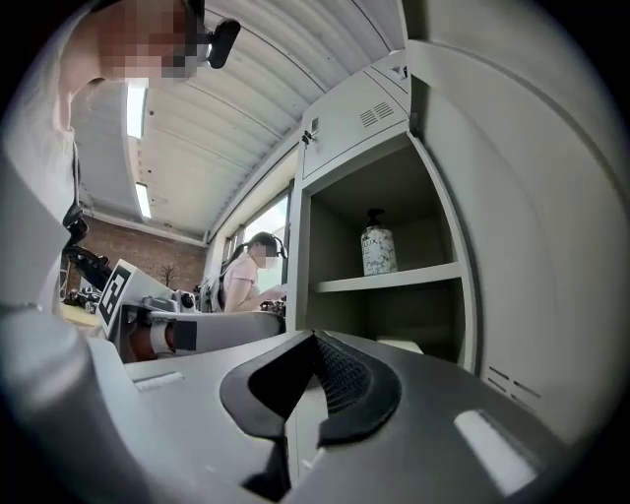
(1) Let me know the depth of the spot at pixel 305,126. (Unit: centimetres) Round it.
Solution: 43 centimeters
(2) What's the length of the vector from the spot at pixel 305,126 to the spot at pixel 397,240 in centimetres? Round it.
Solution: 54 centimeters
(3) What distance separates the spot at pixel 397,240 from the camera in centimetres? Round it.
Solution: 54 centimeters
